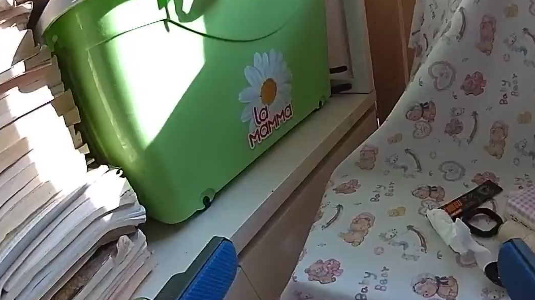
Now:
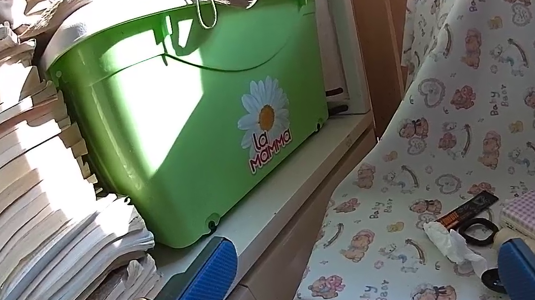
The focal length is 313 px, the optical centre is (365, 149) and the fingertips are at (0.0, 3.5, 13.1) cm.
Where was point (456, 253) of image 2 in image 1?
[461, 243]
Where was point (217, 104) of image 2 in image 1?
[218, 74]
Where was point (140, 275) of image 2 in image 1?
[130, 251]
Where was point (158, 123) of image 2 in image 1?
[156, 92]
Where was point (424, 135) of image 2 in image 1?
[431, 119]
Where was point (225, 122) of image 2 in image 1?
[225, 94]
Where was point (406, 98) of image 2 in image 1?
[415, 80]
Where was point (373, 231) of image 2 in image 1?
[374, 215]
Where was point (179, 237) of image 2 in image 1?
[171, 212]
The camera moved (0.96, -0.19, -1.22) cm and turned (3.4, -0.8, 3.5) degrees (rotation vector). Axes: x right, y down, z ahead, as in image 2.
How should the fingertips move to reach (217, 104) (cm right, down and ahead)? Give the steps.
Same point in image 1: (218, 74)
Lens distortion: too large to triangulate
Depth by eye ≈ 31.5 cm
Right of the camera ≈ -16.4 cm
Down from the camera ≈ -5.0 cm
Offset = (right, down, depth) - fingertips = (-16.4, -5.0, 31.5) - (0.0, 3.5, 13.1) = (-16.4, -8.5, 18.4) cm
Between the fingers? no
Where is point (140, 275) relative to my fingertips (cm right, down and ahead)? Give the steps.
Same point in image 1: (130, 251)
Lens distortion: too large to triangulate
Depth by eye ≈ 22.2 cm
Right of the camera ≈ -21.4 cm
Down from the camera ≈ 12.0 cm
Offset = (right, down, depth) - fingertips = (-21.4, 12.0, 22.2) - (0.0, 3.5, 13.1) = (-21.4, 8.5, 9.1) cm
Between the fingers? no
